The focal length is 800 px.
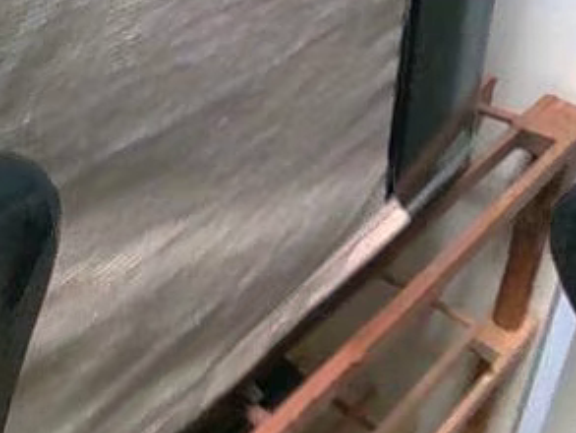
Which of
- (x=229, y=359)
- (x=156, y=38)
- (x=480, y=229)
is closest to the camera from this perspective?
(x=156, y=38)

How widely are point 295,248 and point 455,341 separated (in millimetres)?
361

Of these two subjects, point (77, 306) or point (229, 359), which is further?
point (229, 359)

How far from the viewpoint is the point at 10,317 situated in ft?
0.28

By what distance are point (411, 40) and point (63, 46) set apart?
6.15 inches

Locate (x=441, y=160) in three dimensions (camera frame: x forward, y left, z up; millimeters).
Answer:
(359, -67, 25)

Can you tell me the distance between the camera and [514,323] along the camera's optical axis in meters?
0.61

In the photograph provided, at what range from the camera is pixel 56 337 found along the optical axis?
0.647ft

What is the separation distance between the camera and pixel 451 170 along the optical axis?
1.220ft

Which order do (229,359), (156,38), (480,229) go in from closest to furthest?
(156,38), (229,359), (480,229)

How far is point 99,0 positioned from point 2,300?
0.307ft

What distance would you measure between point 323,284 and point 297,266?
0.03 meters

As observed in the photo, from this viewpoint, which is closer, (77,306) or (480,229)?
(77,306)

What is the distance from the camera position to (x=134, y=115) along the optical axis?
184mm

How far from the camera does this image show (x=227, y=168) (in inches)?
8.83

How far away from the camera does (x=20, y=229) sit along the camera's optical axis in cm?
8.6

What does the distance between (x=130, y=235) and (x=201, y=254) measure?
34 mm

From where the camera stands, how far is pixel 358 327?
38.0 centimetres

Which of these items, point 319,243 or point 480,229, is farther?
point 480,229

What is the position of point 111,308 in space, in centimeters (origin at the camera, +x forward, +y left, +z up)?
(21.0, 4.6, -2.3)

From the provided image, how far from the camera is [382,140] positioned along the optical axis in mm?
299

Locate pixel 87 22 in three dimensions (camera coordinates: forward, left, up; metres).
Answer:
(0.160, 0.041, 0.040)

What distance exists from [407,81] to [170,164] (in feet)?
0.41
